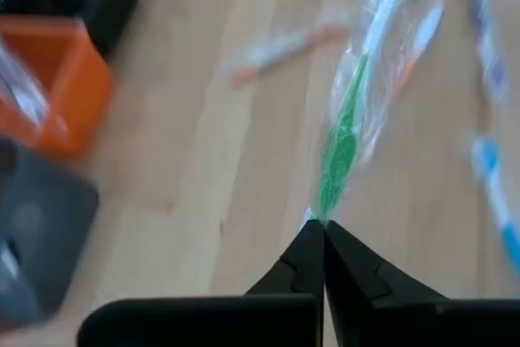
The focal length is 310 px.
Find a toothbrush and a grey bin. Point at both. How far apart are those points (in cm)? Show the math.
Toothbrush: pixel (484, 150), depth ≈ 23.6 cm
Grey bin: pixel (39, 202), depth ≈ 21.4 cm
Difference across the image ≈ 32.4 cm
Depth difference = 23.6 − 21.4 = 2.2 cm
Straight-line distance = √(difference across the image² + depth difference²) = √(32.4² + 2.2²) = 32.5 cm
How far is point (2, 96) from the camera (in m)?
0.28
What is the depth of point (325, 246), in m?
0.09
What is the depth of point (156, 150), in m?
0.28
